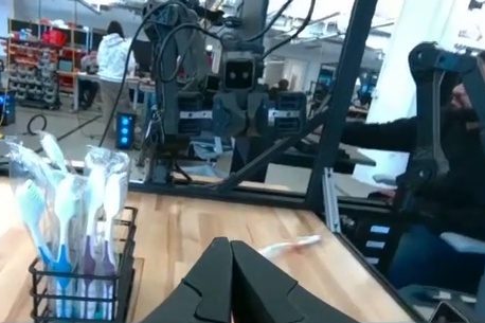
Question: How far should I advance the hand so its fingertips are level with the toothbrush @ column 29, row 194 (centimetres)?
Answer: approximately 12 centimetres

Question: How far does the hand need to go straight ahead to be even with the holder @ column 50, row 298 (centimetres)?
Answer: approximately 14 centimetres

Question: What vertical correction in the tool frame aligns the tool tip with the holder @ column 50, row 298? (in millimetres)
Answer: 125 millimetres down

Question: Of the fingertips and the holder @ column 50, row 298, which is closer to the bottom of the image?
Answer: the holder @ column 50, row 298

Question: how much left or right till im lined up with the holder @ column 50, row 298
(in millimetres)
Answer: 134 millimetres left

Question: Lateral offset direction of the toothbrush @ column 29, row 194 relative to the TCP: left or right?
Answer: left

